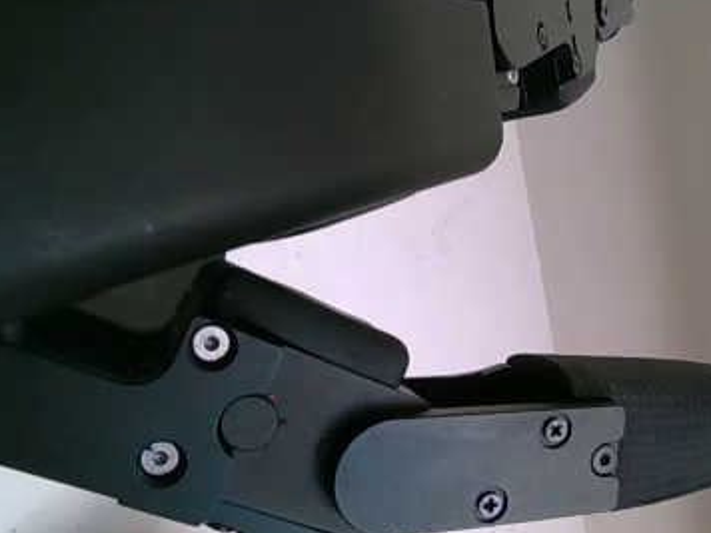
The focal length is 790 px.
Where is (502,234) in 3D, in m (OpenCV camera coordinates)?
(0.107, -0.023, 0.563)

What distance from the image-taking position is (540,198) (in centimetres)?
59.7

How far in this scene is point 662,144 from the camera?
1.782 ft

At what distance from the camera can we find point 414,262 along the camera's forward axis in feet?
1.42

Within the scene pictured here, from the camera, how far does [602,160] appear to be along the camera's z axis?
56.6 centimetres

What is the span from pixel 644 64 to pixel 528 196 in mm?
130

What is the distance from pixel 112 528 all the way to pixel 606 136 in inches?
17.80

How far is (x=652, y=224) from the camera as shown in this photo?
56.7 cm

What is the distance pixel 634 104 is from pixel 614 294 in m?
0.15

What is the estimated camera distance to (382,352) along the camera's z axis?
0.284ft

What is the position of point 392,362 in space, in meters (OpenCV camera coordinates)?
(0.004, 0.011, 0.087)

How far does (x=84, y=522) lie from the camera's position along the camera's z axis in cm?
21.2

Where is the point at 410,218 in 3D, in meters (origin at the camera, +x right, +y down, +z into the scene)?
(0.031, -0.026, 0.433)

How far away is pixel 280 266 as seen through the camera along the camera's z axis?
32.1 cm

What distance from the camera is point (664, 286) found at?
58.0cm
